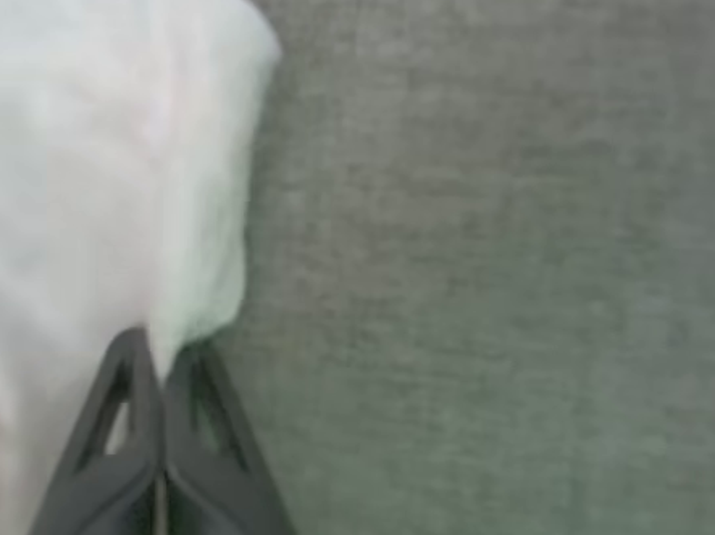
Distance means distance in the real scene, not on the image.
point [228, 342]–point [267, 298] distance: 0.8 centimeters
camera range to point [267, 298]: 10.3 centimeters
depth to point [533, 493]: 10.4 centimeters
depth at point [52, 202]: 10.0 centimeters
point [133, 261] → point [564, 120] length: 5.7 centimeters
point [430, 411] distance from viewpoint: 10.4 centimeters
